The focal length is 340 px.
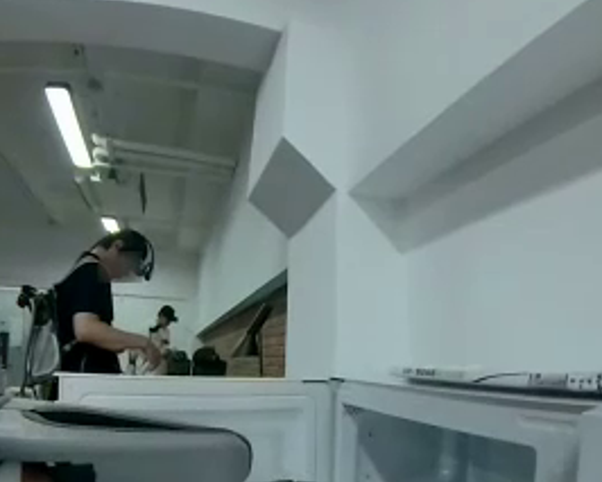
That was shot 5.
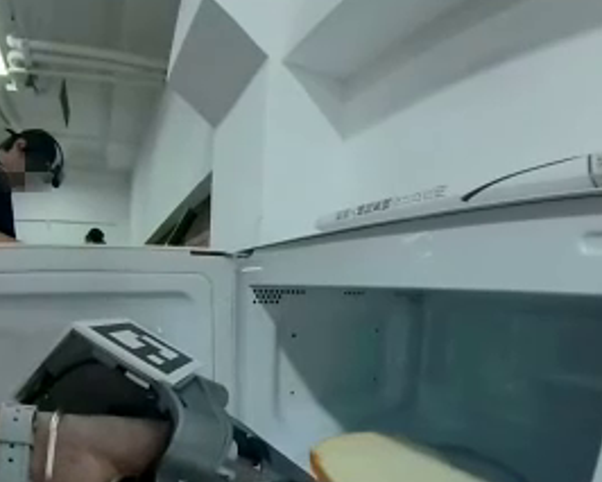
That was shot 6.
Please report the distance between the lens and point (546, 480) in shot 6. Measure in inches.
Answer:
10.2 inches
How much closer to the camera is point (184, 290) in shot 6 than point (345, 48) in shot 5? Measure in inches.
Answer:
32.6 inches
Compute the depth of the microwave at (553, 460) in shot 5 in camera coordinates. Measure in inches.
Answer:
6.4 inches
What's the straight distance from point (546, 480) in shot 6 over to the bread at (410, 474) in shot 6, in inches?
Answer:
7.9 inches
